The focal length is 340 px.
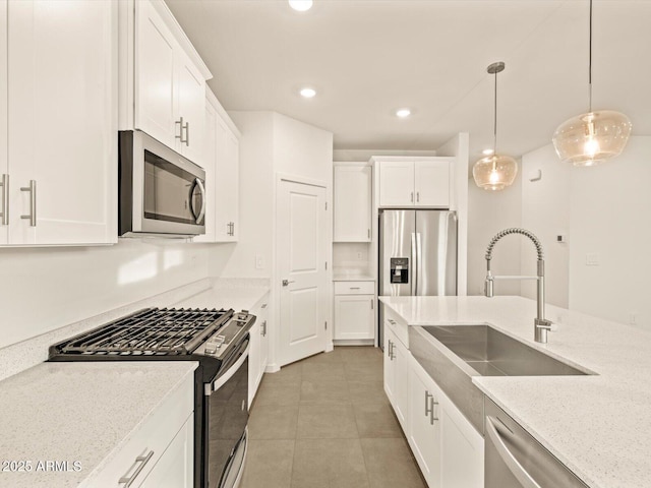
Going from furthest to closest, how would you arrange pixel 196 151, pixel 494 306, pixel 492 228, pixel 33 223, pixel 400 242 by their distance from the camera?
pixel 492 228, pixel 400 242, pixel 494 306, pixel 196 151, pixel 33 223

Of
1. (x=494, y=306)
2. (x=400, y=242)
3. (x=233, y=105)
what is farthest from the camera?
(x=400, y=242)

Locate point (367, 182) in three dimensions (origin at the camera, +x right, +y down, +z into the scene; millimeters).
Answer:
(562, -819, 4527)

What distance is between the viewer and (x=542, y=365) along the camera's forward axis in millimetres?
1464

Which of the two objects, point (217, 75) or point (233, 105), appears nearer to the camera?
point (217, 75)

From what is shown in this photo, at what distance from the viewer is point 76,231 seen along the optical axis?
1.02 m

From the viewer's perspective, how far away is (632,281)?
4367 millimetres

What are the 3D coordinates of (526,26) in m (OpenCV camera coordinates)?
(1.26, -1.36, 2.13)

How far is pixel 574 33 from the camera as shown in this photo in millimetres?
2199

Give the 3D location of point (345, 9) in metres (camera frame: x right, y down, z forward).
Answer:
(0.11, -1.35, 1.96)

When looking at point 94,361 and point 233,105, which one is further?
point 233,105

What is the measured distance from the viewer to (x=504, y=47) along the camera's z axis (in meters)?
2.35

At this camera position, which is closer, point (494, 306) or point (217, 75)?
point (494, 306)

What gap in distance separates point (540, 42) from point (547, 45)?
82mm

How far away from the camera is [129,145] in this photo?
1229 millimetres

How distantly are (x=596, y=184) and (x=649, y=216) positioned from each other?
74 cm

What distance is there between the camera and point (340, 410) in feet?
8.72

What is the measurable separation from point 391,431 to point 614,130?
2.26m

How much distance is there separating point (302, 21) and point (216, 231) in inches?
61.1

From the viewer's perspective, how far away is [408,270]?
4.16 meters

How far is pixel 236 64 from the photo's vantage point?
2.59m

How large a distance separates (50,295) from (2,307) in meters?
0.20

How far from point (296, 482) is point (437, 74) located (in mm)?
3023
